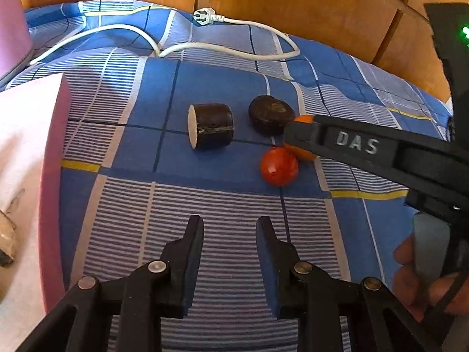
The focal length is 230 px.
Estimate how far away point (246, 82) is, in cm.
23.0
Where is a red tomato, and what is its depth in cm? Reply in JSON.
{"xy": [278, 164], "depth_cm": 16.0}
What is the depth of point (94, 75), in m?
0.196
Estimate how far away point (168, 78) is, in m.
0.208
